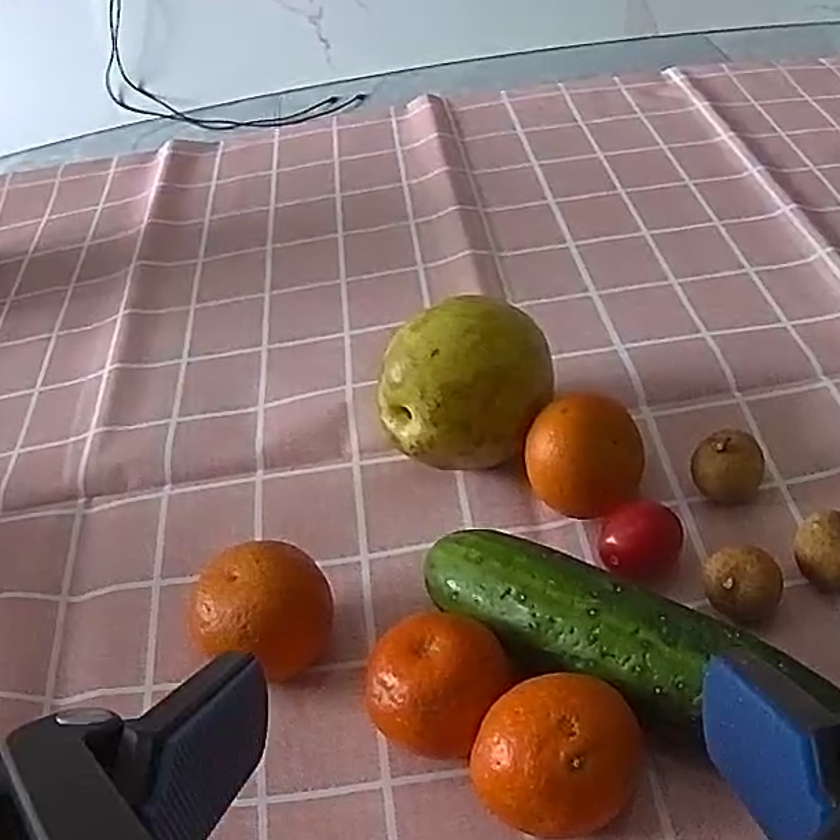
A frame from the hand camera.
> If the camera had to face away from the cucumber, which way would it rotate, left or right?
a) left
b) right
a
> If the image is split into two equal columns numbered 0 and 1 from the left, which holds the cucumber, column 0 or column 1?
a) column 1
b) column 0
a
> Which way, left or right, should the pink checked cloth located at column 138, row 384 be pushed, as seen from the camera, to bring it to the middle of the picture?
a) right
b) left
a
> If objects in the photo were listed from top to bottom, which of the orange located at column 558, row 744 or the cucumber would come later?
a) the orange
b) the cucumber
a
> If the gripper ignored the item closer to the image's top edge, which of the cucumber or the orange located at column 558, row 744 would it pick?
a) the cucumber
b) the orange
b
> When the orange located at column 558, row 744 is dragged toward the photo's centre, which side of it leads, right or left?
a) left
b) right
a
